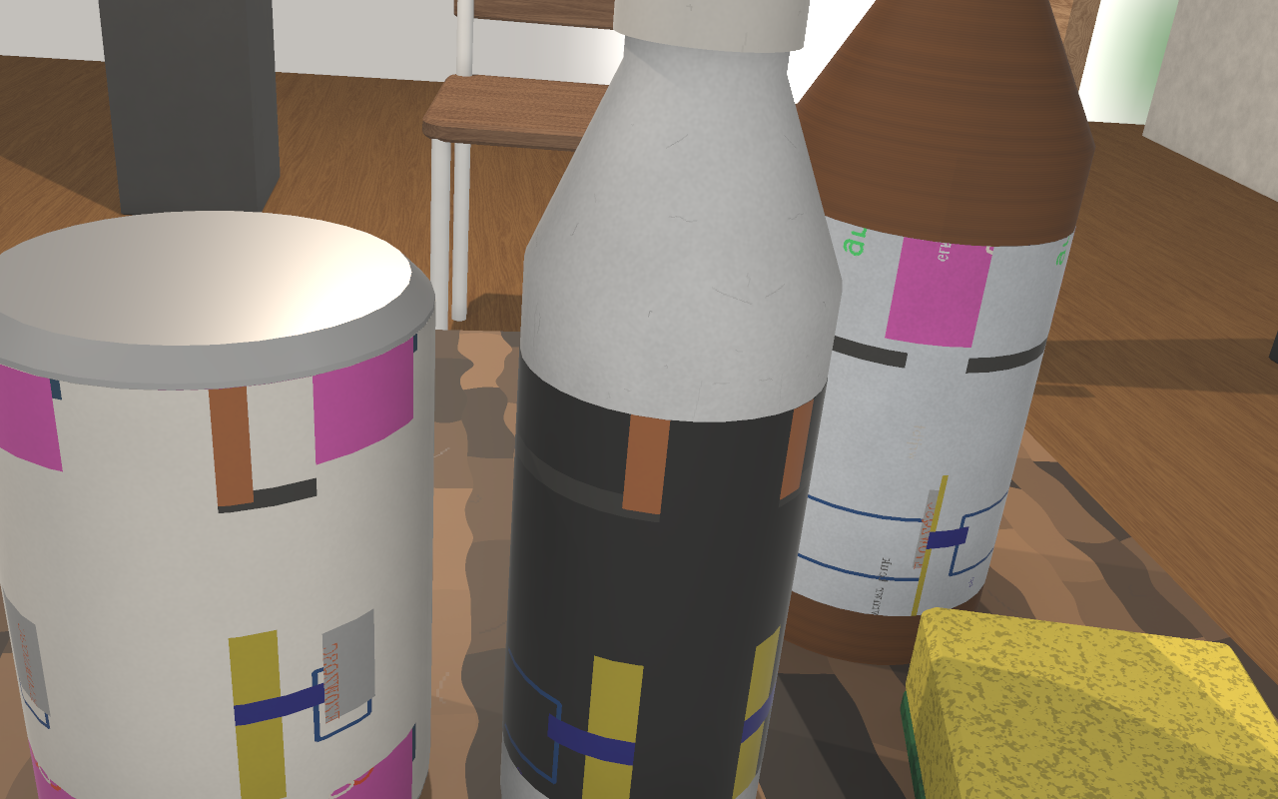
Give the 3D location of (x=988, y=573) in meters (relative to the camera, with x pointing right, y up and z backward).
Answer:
(0.101, -0.050, -0.331)

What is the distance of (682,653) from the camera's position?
197 mm

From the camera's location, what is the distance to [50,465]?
0.165 meters

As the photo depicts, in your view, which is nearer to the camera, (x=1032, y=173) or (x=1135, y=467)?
(x=1032, y=173)

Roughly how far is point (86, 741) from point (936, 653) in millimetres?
165

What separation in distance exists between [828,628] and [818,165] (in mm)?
114

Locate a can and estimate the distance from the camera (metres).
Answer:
(219, 507), 0.168 metres

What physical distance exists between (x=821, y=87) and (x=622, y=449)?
11.6 cm

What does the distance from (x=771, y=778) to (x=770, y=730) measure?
0.60 inches

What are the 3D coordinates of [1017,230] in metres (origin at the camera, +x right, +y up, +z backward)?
(0.080, 0.036, -0.242)

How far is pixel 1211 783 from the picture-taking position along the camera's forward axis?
8.46 inches

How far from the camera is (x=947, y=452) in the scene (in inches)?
10.34

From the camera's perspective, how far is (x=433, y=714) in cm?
25.7

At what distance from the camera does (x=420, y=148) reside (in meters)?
3.421

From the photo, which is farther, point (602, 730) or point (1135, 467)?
point (1135, 467)

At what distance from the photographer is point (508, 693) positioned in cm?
22.3

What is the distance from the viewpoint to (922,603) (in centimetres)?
28.1

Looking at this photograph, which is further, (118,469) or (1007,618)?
(1007,618)
